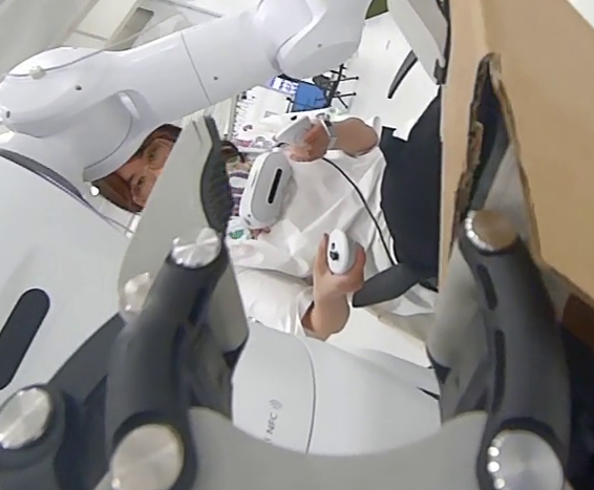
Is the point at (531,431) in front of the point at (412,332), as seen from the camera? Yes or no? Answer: yes
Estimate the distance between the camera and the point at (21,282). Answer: 0.395 m
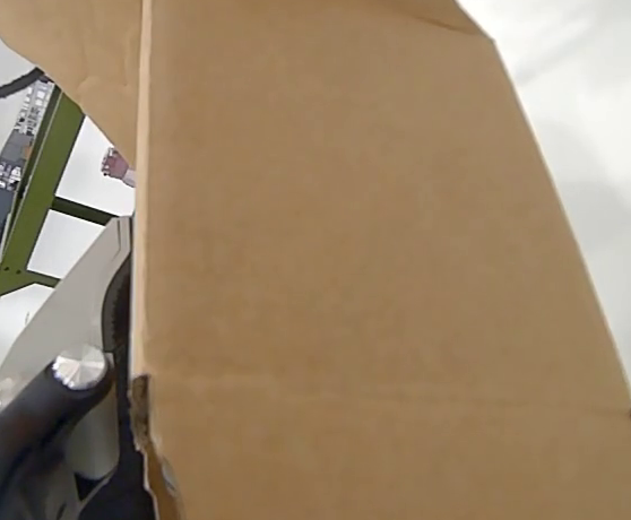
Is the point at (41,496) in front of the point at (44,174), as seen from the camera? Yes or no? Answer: yes
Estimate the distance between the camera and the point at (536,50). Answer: 0.314 m
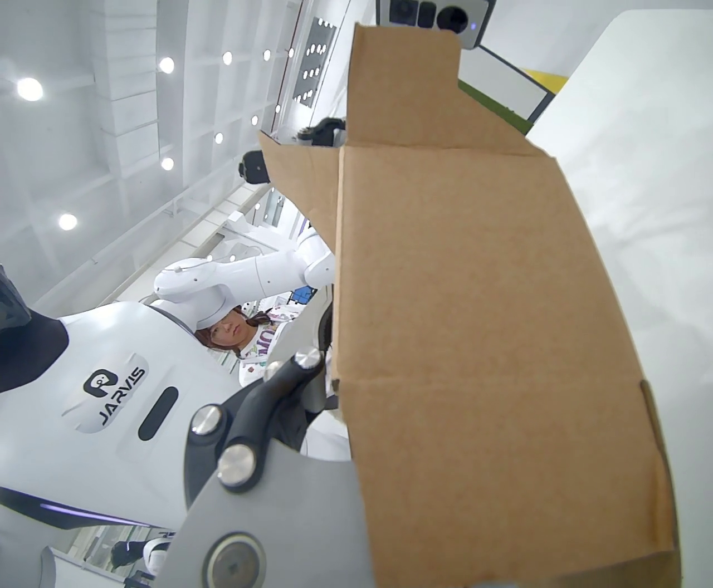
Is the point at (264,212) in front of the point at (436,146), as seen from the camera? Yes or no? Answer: no
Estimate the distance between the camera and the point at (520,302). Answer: 0.069 m
